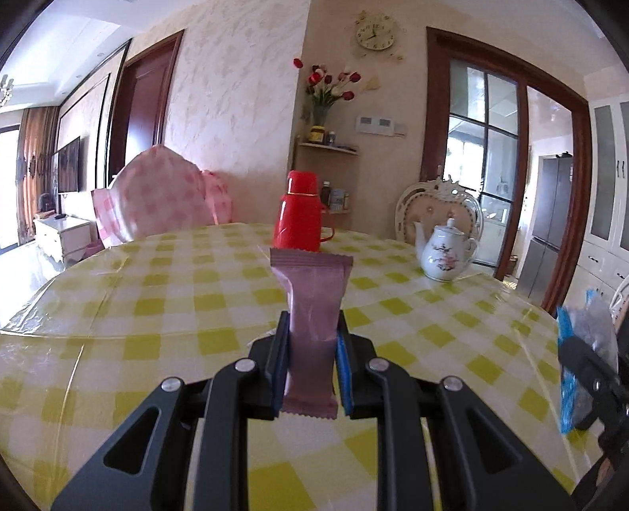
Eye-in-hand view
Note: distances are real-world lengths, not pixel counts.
Straight-line distance, point <146, 373> to point <231, 61>: 161.5 centimeters.
Looking through the camera, point <322, 426> is about 20.1 centimeters away.
The depth of point <231, 61> is 108.4 centimeters.
The camera is separated from point <270, 198> by 127.9 centimeters.
The distance between the lens and point <365, 152> is 139.1 centimeters.
